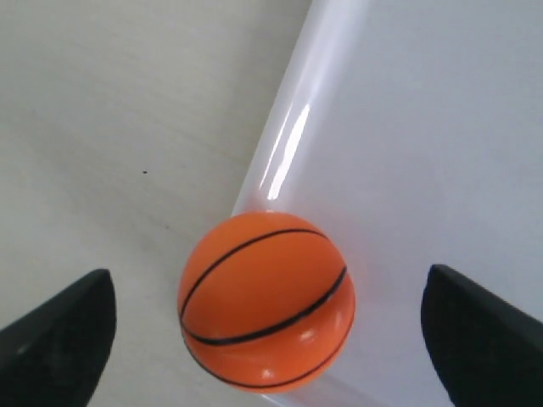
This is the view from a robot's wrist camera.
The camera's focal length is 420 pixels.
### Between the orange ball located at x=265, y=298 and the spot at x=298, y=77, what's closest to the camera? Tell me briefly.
The nearer one is the orange ball located at x=265, y=298.

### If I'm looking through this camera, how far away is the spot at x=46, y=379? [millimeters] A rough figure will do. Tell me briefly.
About 85 millimetres.

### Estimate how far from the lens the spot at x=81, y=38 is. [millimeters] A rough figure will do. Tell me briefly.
It's about 194 millimetres away.

